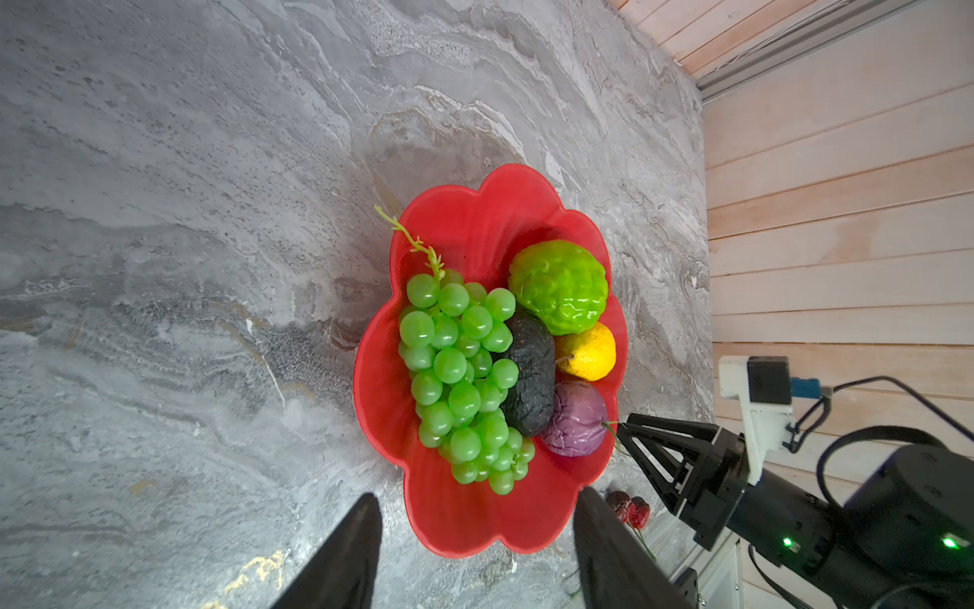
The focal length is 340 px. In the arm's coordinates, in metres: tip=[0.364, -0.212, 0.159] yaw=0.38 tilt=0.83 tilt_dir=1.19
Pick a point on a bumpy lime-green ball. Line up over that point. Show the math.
Bumpy lime-green ball: at (559, 286)
Going straight down, the gripper lands at: (329, 423)
Error right in the picture ≈ 0.136 m
Error up in the picture ≈ 0.084 m
Picture right, in the arm's axes = (cos(yaw), sin(yaw)) = (cos(0.38), sin(0.38)) = (0.929, 0.371)
Picture up, in the arm's axes = (-sin(yaw), cos(yaw)) = (-0.371, 0.929)
Move = error right × picture right + error up × picture up = 0.136 × (0.929, 0.371) + 0.084 × (-0.371, 0.929) = (0.095, 0.128) m
Target = tip + move = (0.364, -0.212) + (0.095, 0.128) = (0.459, -0.084) m
Distance to move = √(0.095² + 0.128²) = 0.159 m
Already lined up (within 0.02 m)? 0.159 ≥ 0.02, so no
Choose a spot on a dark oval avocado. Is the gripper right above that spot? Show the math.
Dark oval avocado: at (529, 404)
Going straight down, the gripper lands at: (329, 423)
Error right in the picture ≈ 0.123 m
Error up in the picture ≈ 0.005 m
Picture right, in the arm's axes = (cos(yaw), sin(yaw)) = (cos(0.38), sin(0.38)) = (0.929, 0.371)
Picture up, in the arm's axes = (-sin(yaw), cos(yaw)) = (-0.371, 0.929)
Move = error right × picture right + error up × picture up = 0.123 × (0.929, 0.371) + 0.005 × (-0.371, 0.929) = (0.112, 0.050) m
Target = tip + move = (0.364, -0.212) + (0.112, 0.050) = (0.476, -0.162) m
Distance to move = √(0.112² + 0.050²) = 0.123 m
Lined up (within 0.02 m)? 0.123 ≥ 0.02, so no
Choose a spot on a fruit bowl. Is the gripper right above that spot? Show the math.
Fruit bowl: at (482, 225)
Going straight down, the gripper lands at: (329, 423)
Error right in the picture ≈ 0.093 m
Error up in the picture ≈ 0.127 m
Picture right, in the arm's axes = (cos(yaw), sin(yaw)) = (cos(0.38), sin(0.38)) = (0.929, 0.371)
Picture up, in the arm's axes = (-sin(yaw), cos(yaw)) = (-0.371, 0.929)
Move = error right × picture right + error up × picture up = 0.093 × (0.929, 0.371) + 0.127 × (-0.371, 0.929) = (0.039, 0.152) m
Target = tip + move = (0.364, -0.212) + (0.039, 0.152) = (0.403, -0.060) m
Distance to move = √(0.039² + 0.152²) = 0.157 m
Lined up (within 0.02 m)? 0.157 ≥ 0.02, so no
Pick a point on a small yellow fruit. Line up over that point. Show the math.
Small yellow fruit: at (586, 349)
Going straight down, the gripper lands at: (329, 423)
Error right in the picture ≈ 0.180 m
Error up in the picture ≈ 0.041 m
Picture right, in the arm's axes = (cos(yaw), sin(yaw)) = (cos(0.38), sin(0.38)) = (0.929, 0.371)
Picture up, in the arm's axes = (-sin(yaw), cos(yaw)) = (-0.371, 0.929)
Move = error right × picture right + error up × picture up = 0.180 × (0.929, 0.371) + 0.041 × (-0.371, 0.929) = (0.152, 0.105) m
Target = tip + move = (0.364, -0.212) + (0.152, 0.105) = (0.516, -0.107) m
Distance to move = √(0.152² + 0.105²) = 0.185 m
Already lined up (within 0.02 m)? 0.185 ≥ 0.02, so no
